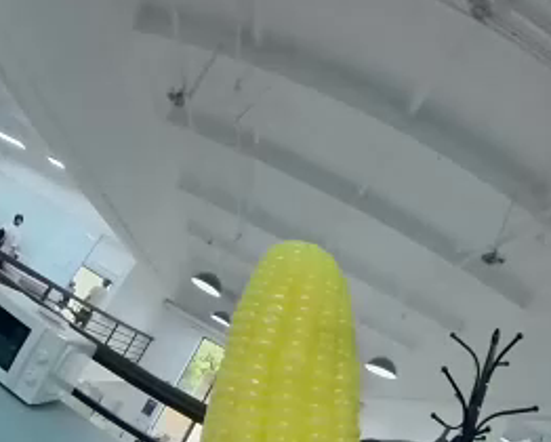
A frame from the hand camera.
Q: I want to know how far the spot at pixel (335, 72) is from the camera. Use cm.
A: 263.4 cm
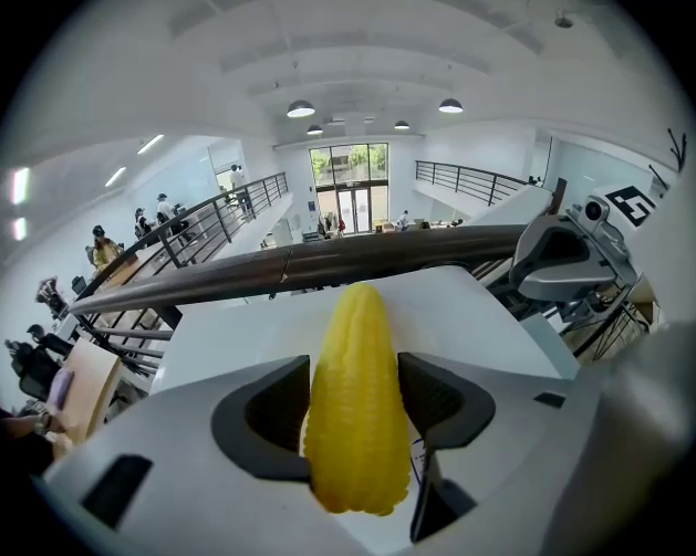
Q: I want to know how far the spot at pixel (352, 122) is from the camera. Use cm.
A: 430.1 cm
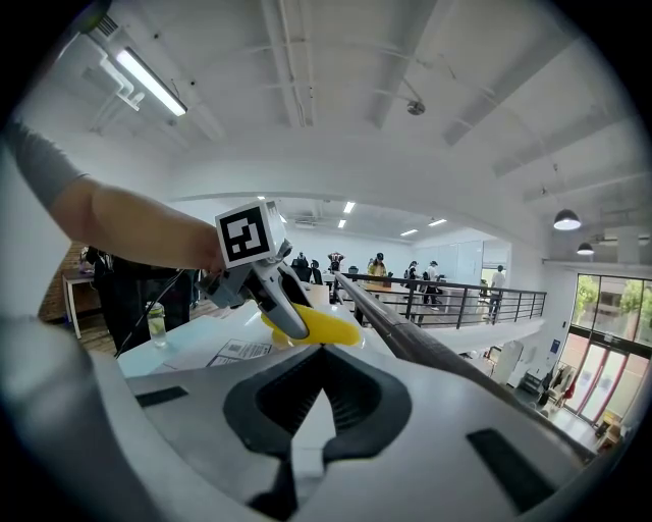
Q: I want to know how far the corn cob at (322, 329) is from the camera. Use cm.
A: 21.8 cm
